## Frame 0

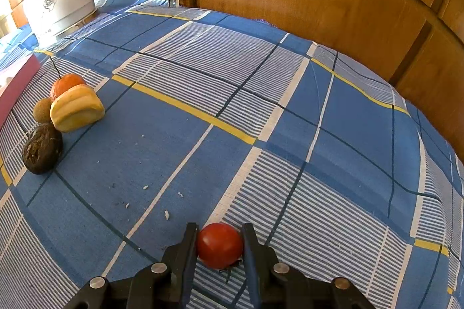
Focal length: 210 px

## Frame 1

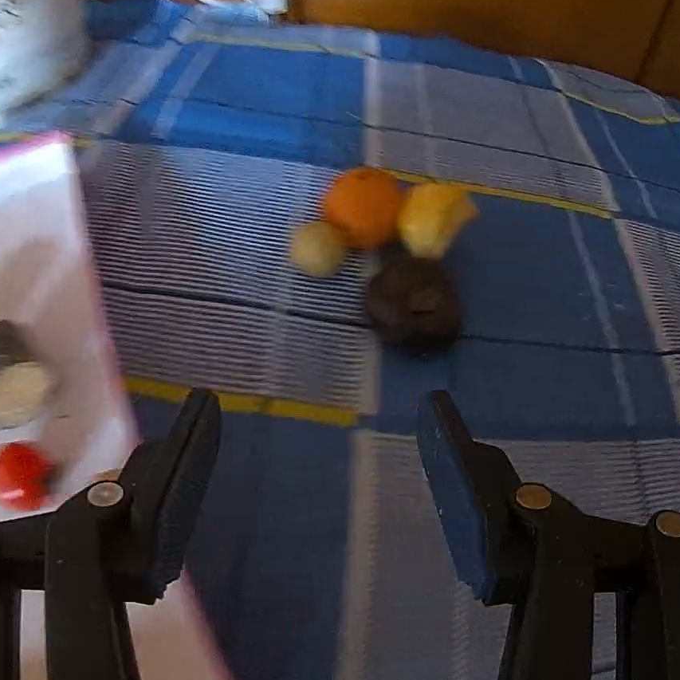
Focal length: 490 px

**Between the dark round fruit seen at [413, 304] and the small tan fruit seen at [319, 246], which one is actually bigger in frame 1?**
the dark round fruit

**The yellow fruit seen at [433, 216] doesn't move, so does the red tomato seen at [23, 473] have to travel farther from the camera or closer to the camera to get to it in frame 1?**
farther

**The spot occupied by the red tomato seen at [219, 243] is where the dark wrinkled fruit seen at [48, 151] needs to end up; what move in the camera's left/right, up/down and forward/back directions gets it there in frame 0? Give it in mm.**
right by 135 millimetres / down by 55 millimetres / back by 17 millimetres

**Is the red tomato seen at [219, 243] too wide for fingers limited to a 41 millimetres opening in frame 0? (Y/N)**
N

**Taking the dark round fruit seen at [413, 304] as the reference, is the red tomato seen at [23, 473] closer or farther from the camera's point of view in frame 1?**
closer

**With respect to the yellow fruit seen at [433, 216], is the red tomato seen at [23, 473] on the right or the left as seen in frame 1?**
left

